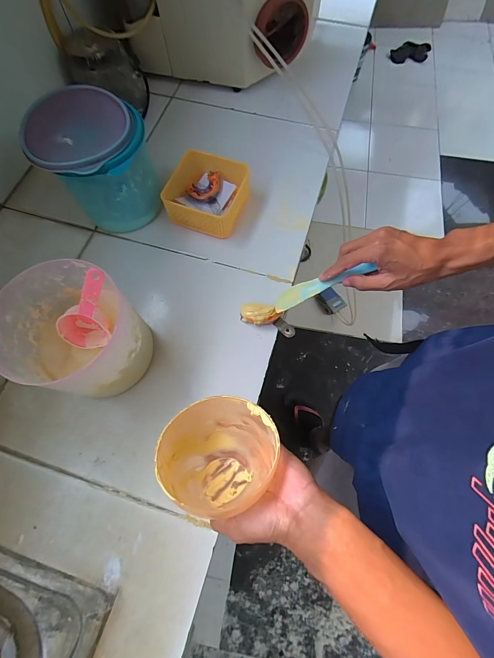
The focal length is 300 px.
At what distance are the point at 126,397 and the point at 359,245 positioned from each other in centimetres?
41.3

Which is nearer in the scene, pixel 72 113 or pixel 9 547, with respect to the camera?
pixel 9 547

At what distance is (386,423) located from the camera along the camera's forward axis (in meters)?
0.34

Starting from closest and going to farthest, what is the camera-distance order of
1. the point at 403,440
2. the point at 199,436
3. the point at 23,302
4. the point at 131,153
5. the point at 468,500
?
the point at 468,500 → the point at 403,440 → the point at 199,436 → the point at 23,302 → the point at 131,153

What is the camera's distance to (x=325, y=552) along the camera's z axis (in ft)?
0.83

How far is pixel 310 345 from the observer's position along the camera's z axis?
1.36 metres

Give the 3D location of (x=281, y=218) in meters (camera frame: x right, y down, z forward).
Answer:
(0.068, -0.222, 0.606)

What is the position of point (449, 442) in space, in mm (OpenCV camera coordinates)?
(165, 92, 246)

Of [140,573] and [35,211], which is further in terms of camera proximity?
[35,211]

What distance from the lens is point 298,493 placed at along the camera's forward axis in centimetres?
27.7

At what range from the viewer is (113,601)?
391 millimetres

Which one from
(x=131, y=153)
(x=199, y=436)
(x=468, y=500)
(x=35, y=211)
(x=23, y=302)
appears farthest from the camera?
(x=35, y=211)

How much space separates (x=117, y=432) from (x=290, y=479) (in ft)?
0.97

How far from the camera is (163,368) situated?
508 mm

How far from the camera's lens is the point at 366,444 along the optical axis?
13.91 inches

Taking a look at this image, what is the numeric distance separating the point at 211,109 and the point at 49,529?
2.850 ft

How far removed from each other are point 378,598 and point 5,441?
0.52 m

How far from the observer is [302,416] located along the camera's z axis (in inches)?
48.39

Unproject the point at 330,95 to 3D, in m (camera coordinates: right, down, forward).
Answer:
(0.258, -0.720, 0.934)

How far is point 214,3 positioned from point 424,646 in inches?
36.08

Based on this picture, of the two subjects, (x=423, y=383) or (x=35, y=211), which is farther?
(x=35, y=211)

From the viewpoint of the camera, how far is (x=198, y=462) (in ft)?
1.17

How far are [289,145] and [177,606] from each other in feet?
2.74
